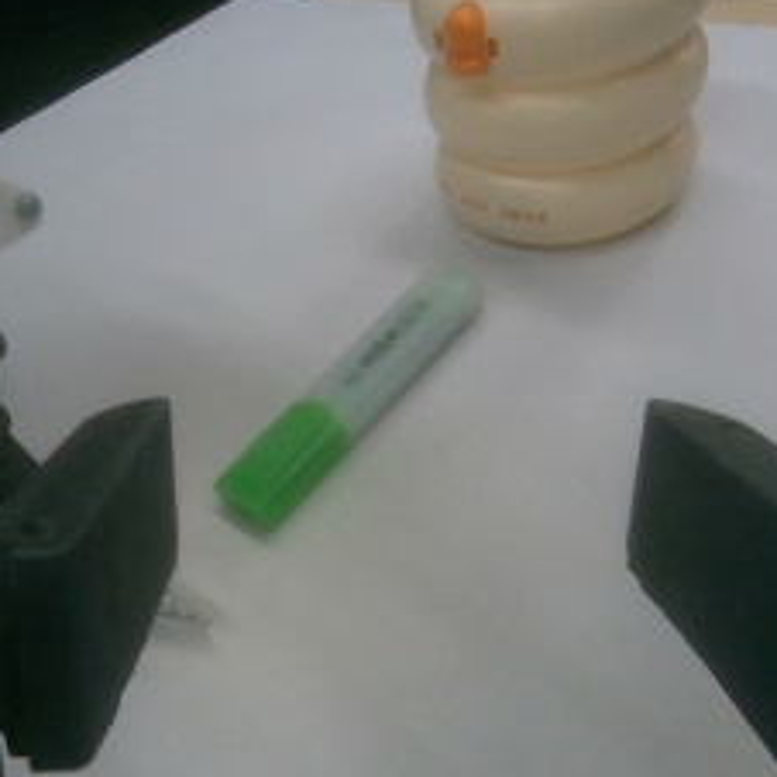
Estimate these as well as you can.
Grasp planning: width of the green marker at (x=293, y=455)?
2.2cm.
